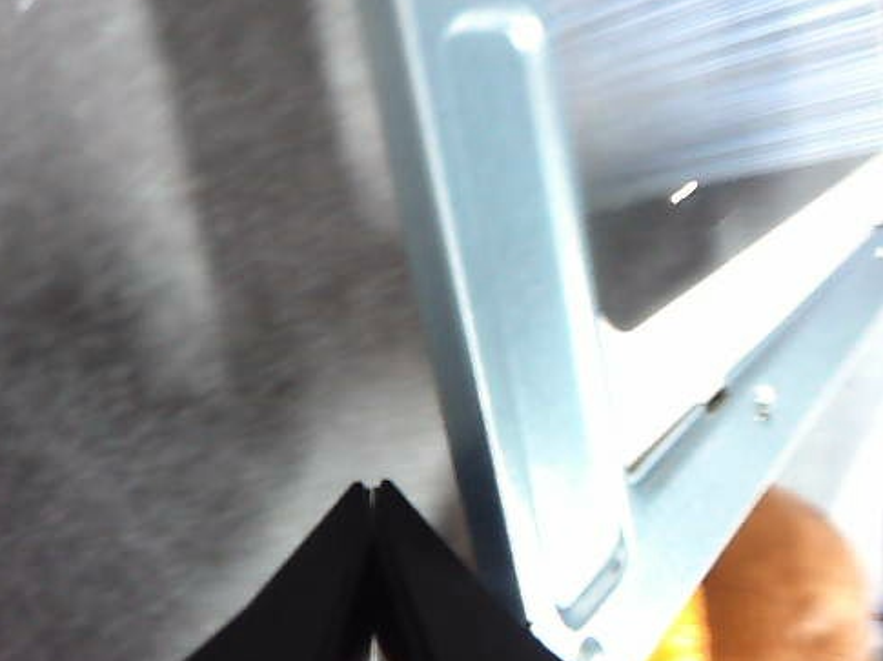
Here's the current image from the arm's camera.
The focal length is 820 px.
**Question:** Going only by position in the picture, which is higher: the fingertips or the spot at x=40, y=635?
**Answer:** the fingertips

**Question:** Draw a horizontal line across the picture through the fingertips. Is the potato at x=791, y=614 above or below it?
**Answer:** below

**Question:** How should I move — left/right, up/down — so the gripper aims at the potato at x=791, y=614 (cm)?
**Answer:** right by 9.9 centimeters; down by 6.9 centimeters

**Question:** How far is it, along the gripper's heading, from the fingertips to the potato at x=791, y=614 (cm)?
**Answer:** 5.6 centimeters

